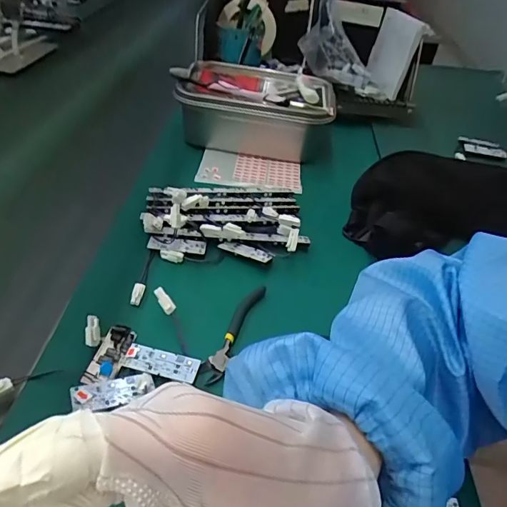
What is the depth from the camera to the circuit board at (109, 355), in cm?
39.1
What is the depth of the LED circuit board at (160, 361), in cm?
39.2
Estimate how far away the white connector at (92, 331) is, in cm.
39.5
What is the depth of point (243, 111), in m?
0.680
